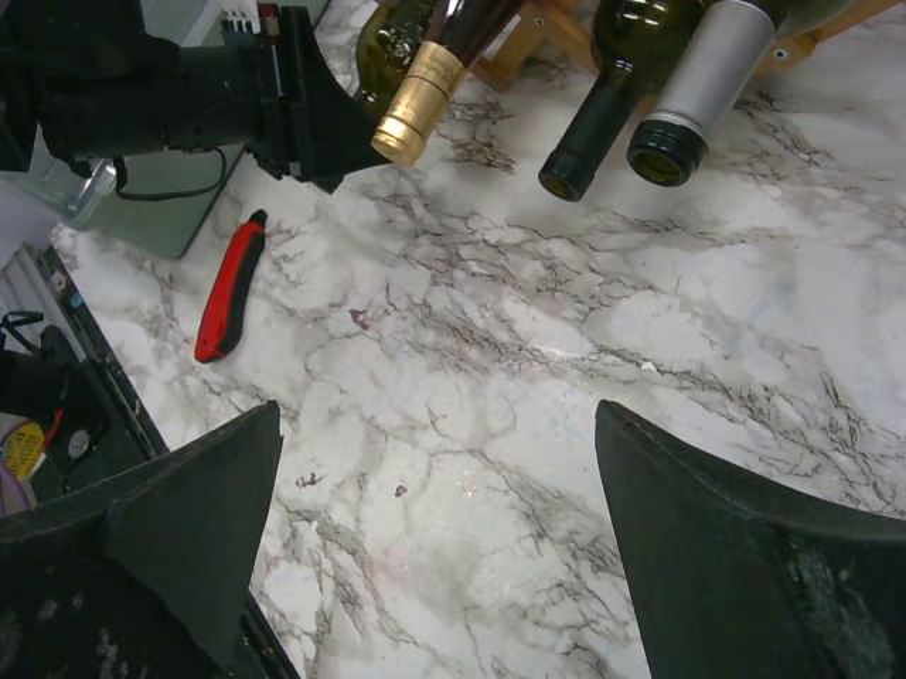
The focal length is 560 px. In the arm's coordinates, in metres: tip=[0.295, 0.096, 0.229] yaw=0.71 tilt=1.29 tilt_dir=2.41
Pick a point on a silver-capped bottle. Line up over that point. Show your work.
Silver-capped bottle: at (694, 99)
Going straight down, the gripper lands at: (597, 503)
Gap right in the image ≈ 0.083 m
Gap up in the image ≈ 0.125 m
Image right, in the arm's axes = (cos(yaw), sin(yaw)) = (cos(0.71), sin(0.71)) = (0.758, 0.652)
Image up, in the arm's axes = (-sin(yaw), cos(yaw)) = (-0.652, 0.758)
Move = gap right × image right + gap up × image up = 0.083 × (0.758, 0.652) + 0.125 × (-0.652, 0.758) = (-0.019, 0.149) m
New position = tip + move = (0.295, 0.096) + (-0.019, 0.149) = (0.276, 0.245) m
Distance to move = √((-0.019)² + 0.149²) = 0.150 m
Lined up before the move (within 0.02 m)? 0.150 ≥ 0.02, so no
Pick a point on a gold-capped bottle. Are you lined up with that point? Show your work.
Gold-capped bottle: at (411, 113)
Going straight down, the gripper lands at: (597, 503)
Gap right in the image ≈ -0.051 m
Gap up in the image ≈ 0.193 m
Image right, in the arm's axes = (cos(yaw), sin(yaw)) = (cos(0.71), sin(0.71)) = (0.758, 0.652)
Image up, in the arm's axes = (-sin(yaw), cos(yaw)) = (-0.652, 0.758)
Move = gap right × image right + gap up × image up = -0.051 × (0.758, 0.652) + 0.193 × (-0.652, 0.758) = (-0.164, 0.113) m
New position = tip + move = (0.295, 0.096) + (-0.164, 0.113) = (0.131, 0.209) m
Distance to move = √((-0.164)² + 0.113²) = 0.199 m
Lined up (within 0.02 m)? 0.199 ≥ 0.02, so no
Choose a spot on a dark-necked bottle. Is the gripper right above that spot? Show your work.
Dark-necked bottle: at (583, 142)
Going straight down, the gripper lands at: (597, 503)
Gap right in the image ≈ 0.032 m (measured in the arm's xy plane; from this camera angle, the point appears left of the landing spot)
Gap up in the image ≈ 0.183 m
Image right, in the arm's axes = (cos(yaw), sin(yaw)) = (cos(0.71), sin(0.71)) = (0.758, 0.652)
Image up, in the arm's axes = (-sin(yaw), cos(yaw)) = (-0.652, 0.758)
Move = gap right × image right + gap up × image up = 0.032 × (0.758, 0.652) + 0.183 × (-0.652, 0.758) = (-0.095, 0.160) m
New position = tip + move = (0.295, 0.096) + (-0.095, 0.160) = (0.200, 0.256) m
Distance to move = √((-0.095)² + 0.160²) = 0.186 m
Lined up (within 0.02 m)? 0.186 ≥ 0.02, so no
